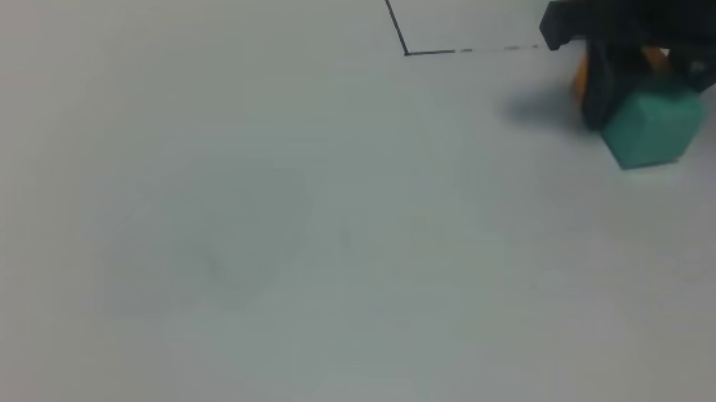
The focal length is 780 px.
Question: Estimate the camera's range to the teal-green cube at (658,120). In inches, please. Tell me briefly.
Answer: Somewhere near 17.9 inches.

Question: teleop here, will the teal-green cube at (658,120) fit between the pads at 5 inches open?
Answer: Yes

